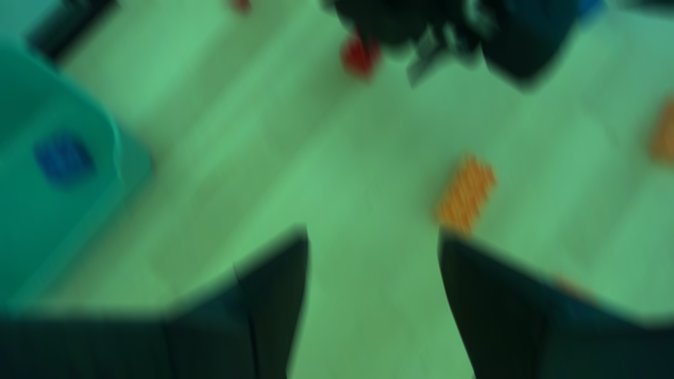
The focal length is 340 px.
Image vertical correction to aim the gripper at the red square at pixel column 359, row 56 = up
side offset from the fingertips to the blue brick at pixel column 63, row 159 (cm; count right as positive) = -25
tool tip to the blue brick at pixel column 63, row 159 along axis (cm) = 18
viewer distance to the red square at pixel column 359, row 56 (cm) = 32
